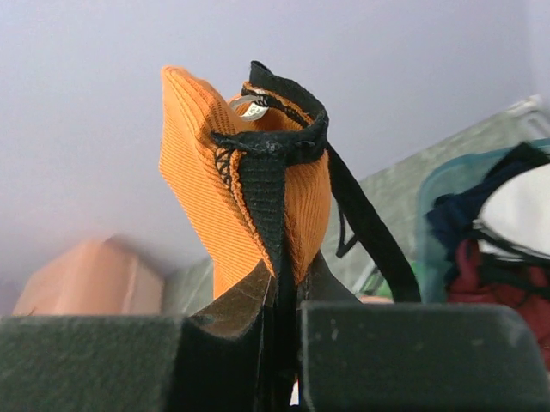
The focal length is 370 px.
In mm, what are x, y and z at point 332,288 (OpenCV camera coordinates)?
(14, 21, 92)

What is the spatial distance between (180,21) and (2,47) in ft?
0.815

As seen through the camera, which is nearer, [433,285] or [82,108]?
[433,285]

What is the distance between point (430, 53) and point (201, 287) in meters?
0.645

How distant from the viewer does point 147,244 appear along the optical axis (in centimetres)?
84.7

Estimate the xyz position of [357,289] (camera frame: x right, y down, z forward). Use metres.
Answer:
(0.127, 0.130, 0.568)

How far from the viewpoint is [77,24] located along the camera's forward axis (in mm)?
531

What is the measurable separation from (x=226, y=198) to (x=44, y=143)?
677mm

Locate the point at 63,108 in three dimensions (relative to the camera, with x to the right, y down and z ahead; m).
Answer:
(-0.331, -0.154, 0.616)

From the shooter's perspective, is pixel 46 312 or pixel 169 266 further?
pixel 169 266

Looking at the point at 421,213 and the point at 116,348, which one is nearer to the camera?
the point at 116,348

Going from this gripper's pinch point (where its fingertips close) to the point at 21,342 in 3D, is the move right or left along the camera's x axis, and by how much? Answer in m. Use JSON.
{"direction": "left", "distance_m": 0.031}

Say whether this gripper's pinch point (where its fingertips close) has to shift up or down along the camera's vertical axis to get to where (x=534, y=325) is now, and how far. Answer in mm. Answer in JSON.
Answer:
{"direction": "down", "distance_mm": 106}

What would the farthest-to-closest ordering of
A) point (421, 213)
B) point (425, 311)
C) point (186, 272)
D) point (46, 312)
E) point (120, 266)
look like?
point (186, 272) → point (120, 266) → point (46, 312) → point (421, 213) → point (425, 311)

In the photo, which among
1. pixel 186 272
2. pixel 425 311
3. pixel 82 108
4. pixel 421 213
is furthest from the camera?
pixel 186 272

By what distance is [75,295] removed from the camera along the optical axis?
0.695 meters

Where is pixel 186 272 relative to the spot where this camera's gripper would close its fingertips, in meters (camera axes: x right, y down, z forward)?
(-0.212, 0.137, 0.744)

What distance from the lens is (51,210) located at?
0.764 meters

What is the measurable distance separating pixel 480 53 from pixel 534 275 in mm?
393

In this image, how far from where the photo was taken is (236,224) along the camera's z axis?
11.5cm

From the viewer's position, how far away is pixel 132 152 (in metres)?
0.680

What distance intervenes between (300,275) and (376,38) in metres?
0.556

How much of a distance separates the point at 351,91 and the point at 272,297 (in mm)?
588

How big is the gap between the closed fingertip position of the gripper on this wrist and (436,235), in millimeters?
409

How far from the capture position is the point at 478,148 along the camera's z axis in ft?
2.084

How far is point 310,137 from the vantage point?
99mm

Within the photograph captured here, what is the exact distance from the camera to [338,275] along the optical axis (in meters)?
0.652
